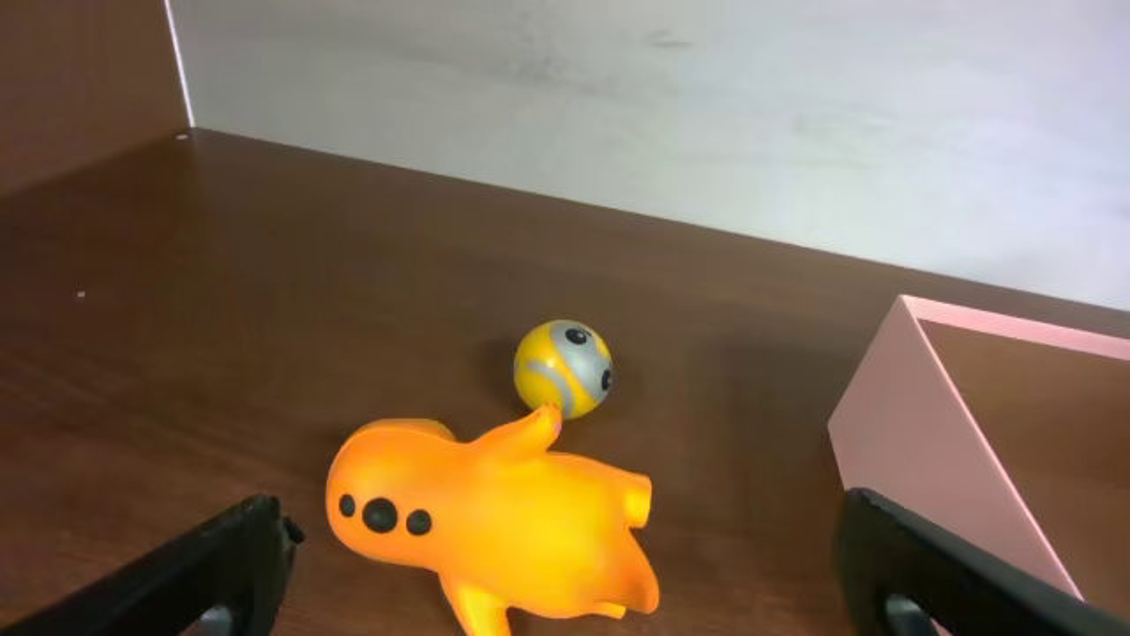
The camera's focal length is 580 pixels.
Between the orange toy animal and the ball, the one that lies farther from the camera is the ball.
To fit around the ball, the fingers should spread 5.4 centimeters.
